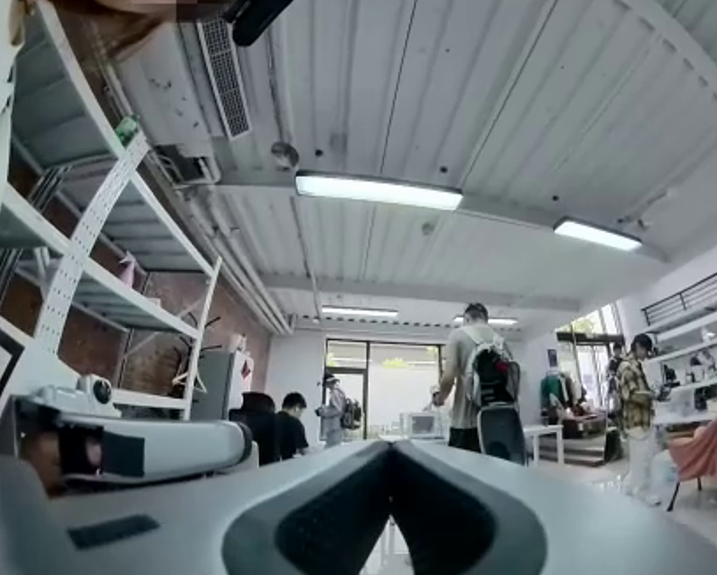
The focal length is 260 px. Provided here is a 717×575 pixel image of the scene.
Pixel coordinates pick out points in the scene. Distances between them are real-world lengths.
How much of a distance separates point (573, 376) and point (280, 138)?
22.865 feet

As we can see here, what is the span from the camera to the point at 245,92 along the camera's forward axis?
1591 millimetres

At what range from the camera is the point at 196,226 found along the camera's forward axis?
2272 millimetres

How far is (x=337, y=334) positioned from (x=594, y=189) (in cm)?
476.6

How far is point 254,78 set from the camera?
1496mm

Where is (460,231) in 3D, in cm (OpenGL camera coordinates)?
(111.6, 62.9, -276.0)

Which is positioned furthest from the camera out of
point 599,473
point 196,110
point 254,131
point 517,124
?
point 599,473

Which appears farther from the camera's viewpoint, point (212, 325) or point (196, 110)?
point (212, 325)

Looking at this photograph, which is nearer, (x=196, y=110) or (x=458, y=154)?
(x=196, y=110)

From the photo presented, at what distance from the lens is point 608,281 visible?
3195 mm

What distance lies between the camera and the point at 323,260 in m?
3.531

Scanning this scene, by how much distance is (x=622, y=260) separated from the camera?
2645mm

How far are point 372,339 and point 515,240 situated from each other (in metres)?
3.370

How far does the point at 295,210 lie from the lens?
269.3cm

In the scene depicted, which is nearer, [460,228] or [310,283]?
[460,228]

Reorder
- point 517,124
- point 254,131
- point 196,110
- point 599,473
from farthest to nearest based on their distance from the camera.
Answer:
point 599,473, point 254,131, point 517,124, point 196,110

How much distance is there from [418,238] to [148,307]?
2569 millimetres

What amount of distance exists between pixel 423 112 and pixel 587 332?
6.520 meters

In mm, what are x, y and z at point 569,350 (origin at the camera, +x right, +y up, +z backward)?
(4963, -1420, -4957)

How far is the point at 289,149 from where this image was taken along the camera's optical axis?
5.236 feet

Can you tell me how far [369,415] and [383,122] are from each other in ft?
15.514

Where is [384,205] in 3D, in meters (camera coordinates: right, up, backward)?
(0.248, 0.804, -2.528)

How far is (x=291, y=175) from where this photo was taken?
7.221ft
